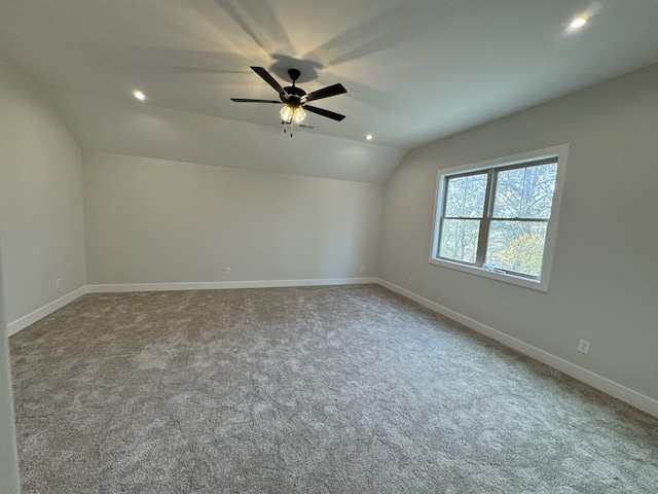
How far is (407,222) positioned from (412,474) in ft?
12.9

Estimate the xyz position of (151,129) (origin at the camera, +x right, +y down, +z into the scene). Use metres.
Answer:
(-2.59, -1.72, 3.66)

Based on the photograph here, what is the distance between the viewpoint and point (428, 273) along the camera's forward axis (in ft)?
13.9

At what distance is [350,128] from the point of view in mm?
3723

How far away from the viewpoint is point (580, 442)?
170 centimetres

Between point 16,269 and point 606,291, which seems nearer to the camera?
point 606,291

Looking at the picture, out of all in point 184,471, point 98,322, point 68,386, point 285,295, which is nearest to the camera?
point 184,471

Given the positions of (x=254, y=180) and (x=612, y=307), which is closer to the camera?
(x=612, y=307)

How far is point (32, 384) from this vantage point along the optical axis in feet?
6.41

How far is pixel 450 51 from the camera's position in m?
2.02

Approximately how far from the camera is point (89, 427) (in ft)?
5.28

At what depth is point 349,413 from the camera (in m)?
1.83

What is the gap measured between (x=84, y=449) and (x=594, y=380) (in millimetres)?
3954

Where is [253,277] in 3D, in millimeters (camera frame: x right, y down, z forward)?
(-1484, 596, 4926)

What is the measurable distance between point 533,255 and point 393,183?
2.90 meters

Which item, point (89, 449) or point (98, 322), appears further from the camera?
point (98, 322)

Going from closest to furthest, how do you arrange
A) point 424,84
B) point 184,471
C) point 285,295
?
point 184,471 → point 424,84 → point 285,295

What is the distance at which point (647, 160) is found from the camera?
6.77 feet

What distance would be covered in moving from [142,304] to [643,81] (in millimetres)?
6070

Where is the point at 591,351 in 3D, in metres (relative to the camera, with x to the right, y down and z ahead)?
(2.45, 0.97, 2.34)

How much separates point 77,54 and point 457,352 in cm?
473

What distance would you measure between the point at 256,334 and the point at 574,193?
12.0ft

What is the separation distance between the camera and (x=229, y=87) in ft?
8.95
